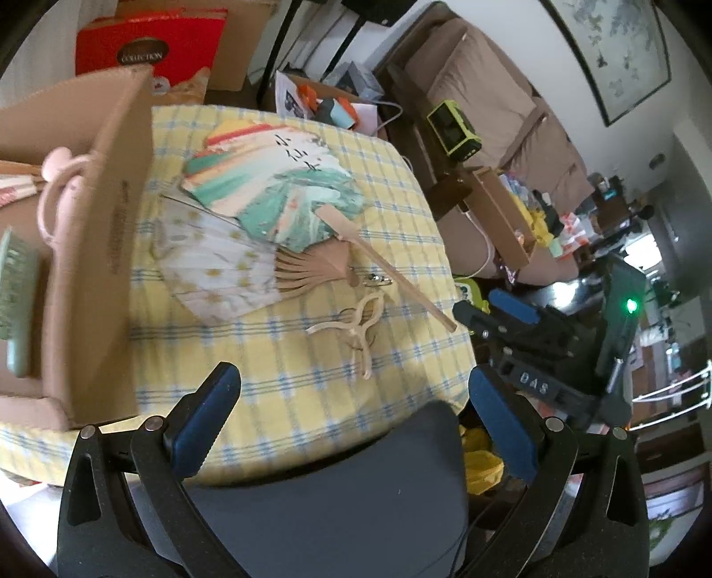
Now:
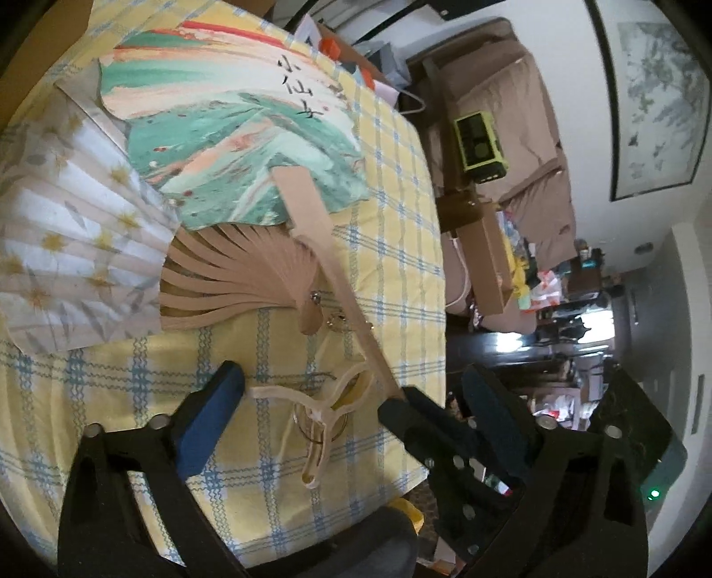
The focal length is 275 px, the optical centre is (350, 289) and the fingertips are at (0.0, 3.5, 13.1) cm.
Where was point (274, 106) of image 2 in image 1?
[294, 175]
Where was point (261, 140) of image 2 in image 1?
[301, 198]
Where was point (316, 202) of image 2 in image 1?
[342, 218]
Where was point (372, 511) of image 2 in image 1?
[423, 404]
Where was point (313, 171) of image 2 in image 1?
[333, 202]
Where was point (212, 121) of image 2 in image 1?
[274, 199]
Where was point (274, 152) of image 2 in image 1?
[310, 202]
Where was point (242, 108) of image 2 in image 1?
[281, 185]
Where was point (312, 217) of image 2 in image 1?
[344, 226]
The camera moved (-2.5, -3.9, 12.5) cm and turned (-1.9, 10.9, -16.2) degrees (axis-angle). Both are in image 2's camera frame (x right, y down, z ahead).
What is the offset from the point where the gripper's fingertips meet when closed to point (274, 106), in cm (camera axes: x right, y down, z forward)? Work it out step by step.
Same point in image 1: (294, 175)
Lens distortion: too large to triangulate
Depth ~ 14.6 cm
Right of the camera ~ -5.0 cm
Down from the camera ~ -12.0 cm
Offset = (right, down, depth) - fingertips = (-5.0, -12.0, 14.6) - (0.0, 3.5, 13.1) = (-5.0, -15.5, 1.5) cm
Between the fingers? no
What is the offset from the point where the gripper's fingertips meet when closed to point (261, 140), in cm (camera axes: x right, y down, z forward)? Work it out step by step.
Same point in image 1: (301, 198)
Lens distortion: too large to triangulate
Depth ~ 13.4 cm
Right of the camera ~ -5.1 cm
Down from the camera ~ -8.5 cm
Offset = (right, down, depth) - fingertips = (-5.1, -8.5, 13.4) - (0.0, 3.5, 13.1) = (-5.1, -12.0, 0.3) cm
Between the fingers? no
